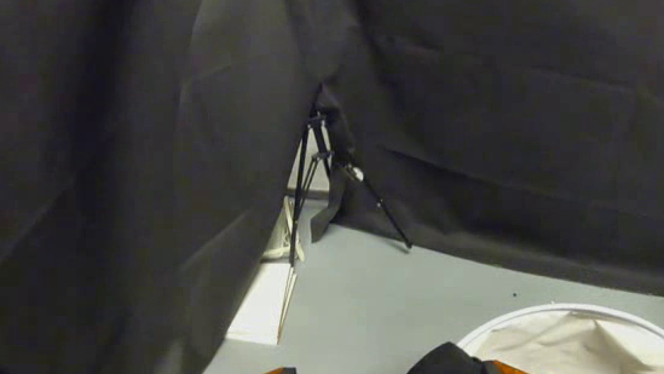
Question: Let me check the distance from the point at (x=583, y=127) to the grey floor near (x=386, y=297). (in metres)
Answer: 0.660 m

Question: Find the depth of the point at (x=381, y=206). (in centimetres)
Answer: 90.0 cm

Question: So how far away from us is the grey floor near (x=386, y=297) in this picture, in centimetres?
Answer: 93.9 cm

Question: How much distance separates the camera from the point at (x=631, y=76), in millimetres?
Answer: 560 mm

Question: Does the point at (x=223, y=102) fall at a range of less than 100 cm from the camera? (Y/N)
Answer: Y

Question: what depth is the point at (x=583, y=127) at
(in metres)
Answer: 0.678 m

